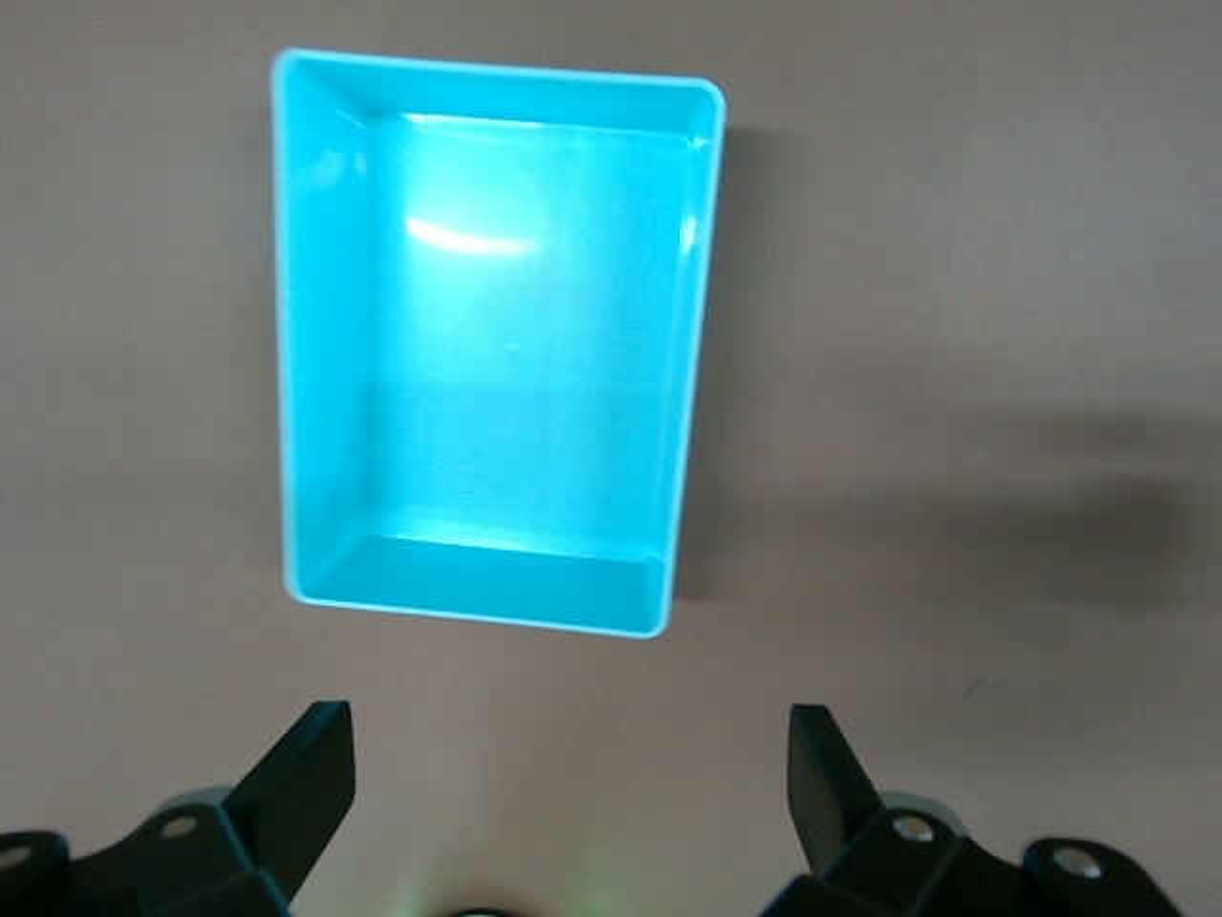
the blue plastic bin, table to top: 0.092 metres
